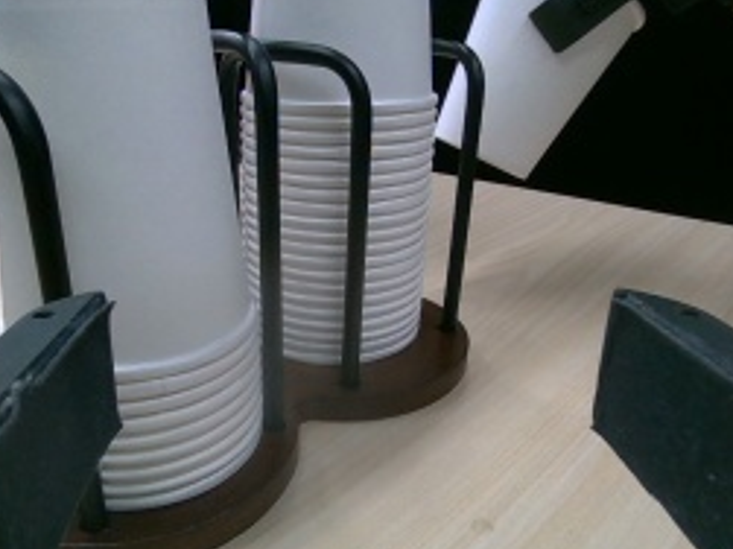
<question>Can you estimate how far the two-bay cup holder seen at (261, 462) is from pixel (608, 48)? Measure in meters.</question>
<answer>0.246m</answer>
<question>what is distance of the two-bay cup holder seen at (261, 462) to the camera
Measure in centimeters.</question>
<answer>18.9cm</answer>
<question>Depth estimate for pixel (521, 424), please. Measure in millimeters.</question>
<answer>237mm</answer>
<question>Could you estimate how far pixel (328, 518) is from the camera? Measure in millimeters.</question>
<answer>187mm</answer>
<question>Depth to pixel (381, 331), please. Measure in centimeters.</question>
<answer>24.8cm</answer>
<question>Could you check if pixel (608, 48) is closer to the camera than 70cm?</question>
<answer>yes</answer>
